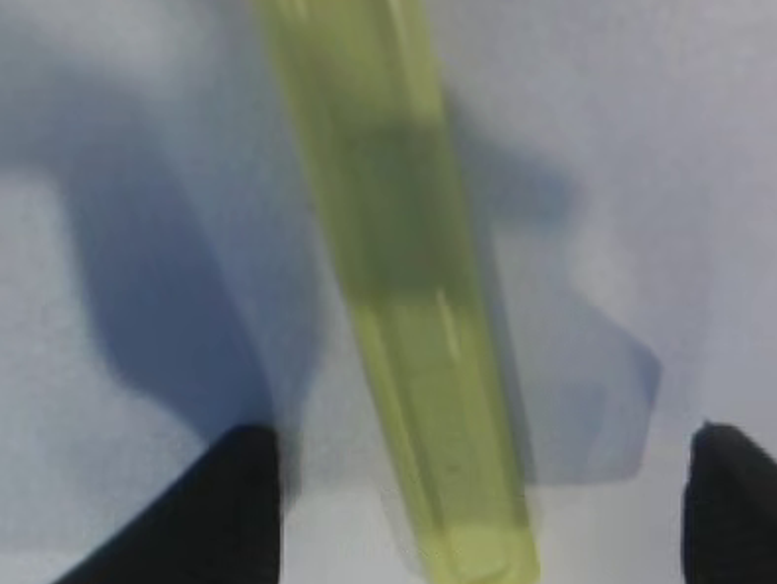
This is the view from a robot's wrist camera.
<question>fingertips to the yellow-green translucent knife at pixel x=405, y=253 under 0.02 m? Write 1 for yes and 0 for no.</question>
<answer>0</answer>
